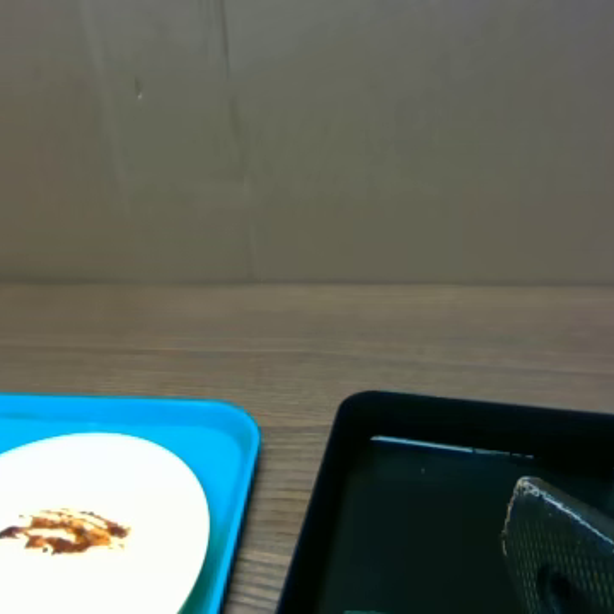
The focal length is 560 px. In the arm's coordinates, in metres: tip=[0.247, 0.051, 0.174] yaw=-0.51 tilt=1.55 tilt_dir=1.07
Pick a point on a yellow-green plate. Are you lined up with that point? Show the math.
Yellow-green plate: at (82, 510)
Spot straight below the gripper: below the picture
Error right in the picture: about -0.119 m
Error up in the picture: about 0.184 m
Picture right, in the arm's axes = (cos(yaw), sin(yaw)) = (cos(-0.51), sin(-0.51)) = (0.873, -0.488)
Picture up, in the arm's axes = (-sin(yaw), cos(yaw)) = (0.488, 0.873)
Move = error right * picture right + error up * picture up = -0.119 * (0.873, -0.488) + 0.184 * (0.488, 0.873) = (-0.014, 0.219) m
Target = tip + move = (0.247, 0.051) + (-0.014, 0.219) = (0.233, 0.270) m
Distance to move = sqrt((-0.014)^2 + 0.219^2) = 0.219 m
Lined up (within 0.02 m)? 0.219 >= 0.02, so no
